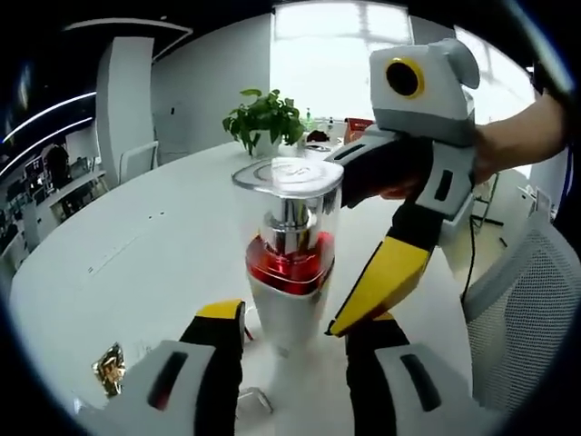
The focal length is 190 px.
**Question:** If I drew a straight line from the point at (265, 353) to the plant @ (263, 118), how long would it be?
**Answer:** Roughly 79.1 centimeters

**Question:** If I drew a straight line from the point at (366, 233) to the point at (275, 358), how long would it be?
**Answer:** Roughly 25.1 centimeters

**Question:** If I drew a straight line from the point at (306, 294) to the point at (435, 87), how long would it be?
**Answer:** Roughly 13.2 centimeters

